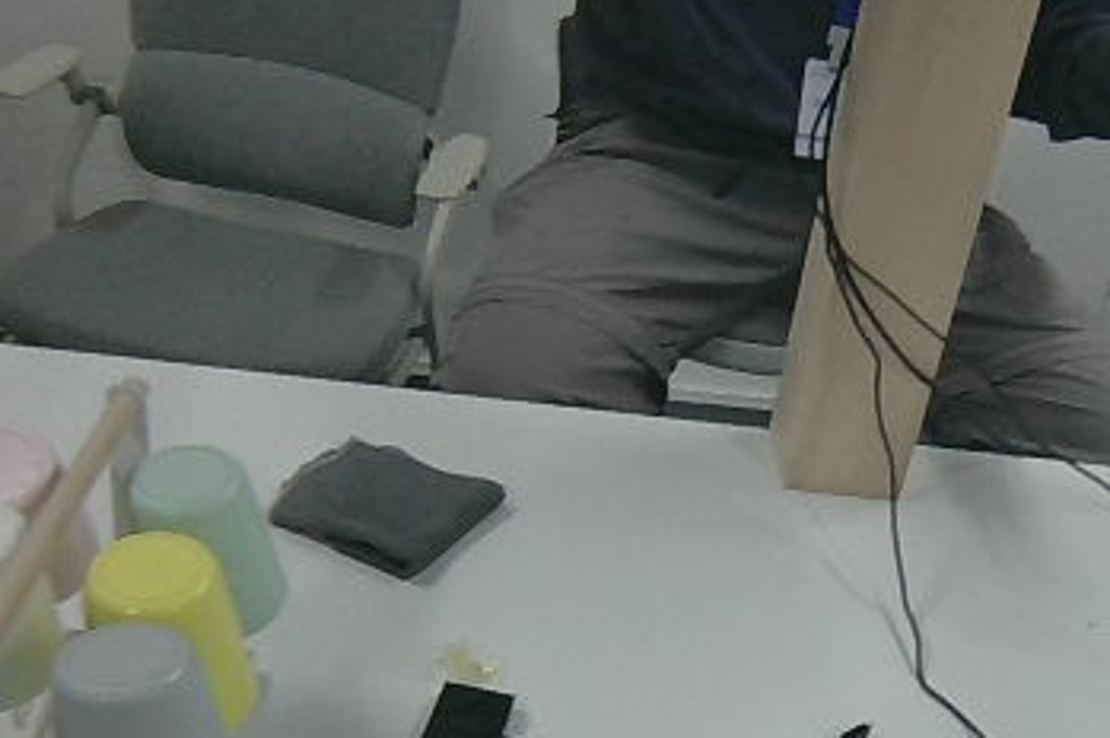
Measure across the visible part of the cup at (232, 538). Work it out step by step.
Actual size ~ 9.7 cm
Endpoints: (146, 457), (285, 588)
Size in pixels = sqrt((285 - 146)**2 + (588 - 457)**2) = 191 px
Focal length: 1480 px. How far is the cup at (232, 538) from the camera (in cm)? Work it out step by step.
Distance from the camera = focal length * actual size / size in pixels = 1480 * 9.7 / 191 = 75.2 cm
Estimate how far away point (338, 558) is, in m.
0.941
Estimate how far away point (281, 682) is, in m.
0.852
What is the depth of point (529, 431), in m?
1.128
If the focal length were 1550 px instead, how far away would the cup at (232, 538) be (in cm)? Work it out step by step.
Distance from the camera = focal length * actual size / size in pixels = 1550 * 9.7 / 191 = 78.7 cm
